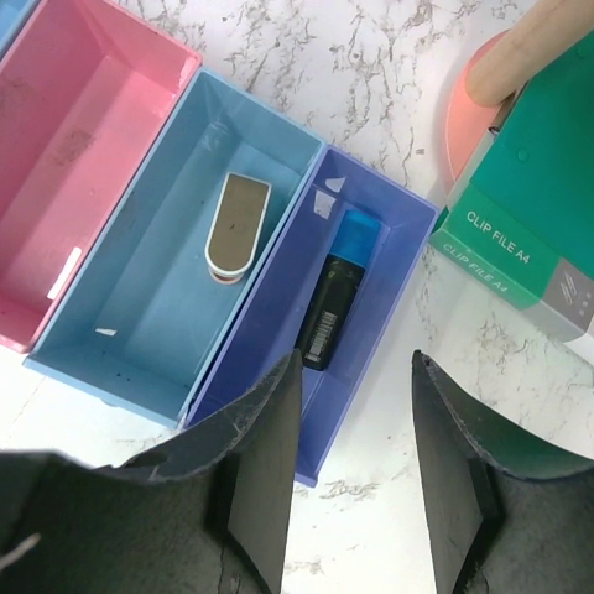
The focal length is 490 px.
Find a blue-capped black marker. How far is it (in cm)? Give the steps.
Position in the image: (347, 260)
Opposite edges: (306, 365), (365, 215)
Size in pixels = √((365 − 306)² + (365 − 215)²) = 161 px
Physical size ≈ 10.5 cm
Distance from the camera = focal length × physical size / size in pixels = 490 × 10.5 / 161 = 32.0 cm
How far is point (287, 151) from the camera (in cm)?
29.4
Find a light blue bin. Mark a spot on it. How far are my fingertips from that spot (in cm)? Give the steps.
Where the fingertips would meet: at (356, 365), depth ≈ 14.9 cm
Light blue bin: at (135, 333), depth ≈ 29.6 cm
Forward = object depth − fingertip depth = 29.6 − 14.9 = 14.7 cm
Right of the fingertips ≈ -13.8 cm
Down from the fingertips ≈ 0.1 cm
Straight-line distance = √(forward² + right² + down²) = √(14.7² + (-13.8)² + 0.1²) = 20.2 cm
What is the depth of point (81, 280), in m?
0.228
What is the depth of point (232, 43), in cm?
31.8
